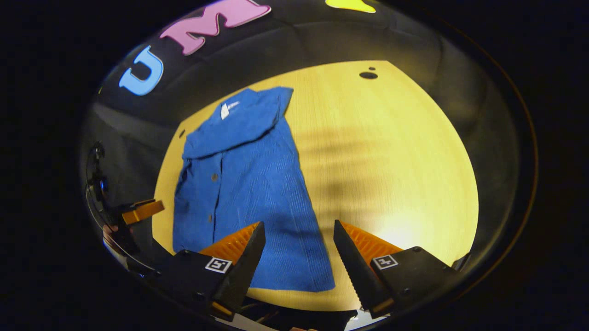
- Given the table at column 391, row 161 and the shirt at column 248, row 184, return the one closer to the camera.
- the table
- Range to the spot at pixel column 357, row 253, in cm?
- Estimated at 8.3 cm.
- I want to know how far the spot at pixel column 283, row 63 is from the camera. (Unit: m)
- 0.420 m.
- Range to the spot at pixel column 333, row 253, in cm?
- It's about 18.3 cm away.
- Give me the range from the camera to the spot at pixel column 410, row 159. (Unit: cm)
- Maybe 20.2 cm.
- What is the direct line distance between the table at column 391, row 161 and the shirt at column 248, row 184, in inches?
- Around 10.6 in.
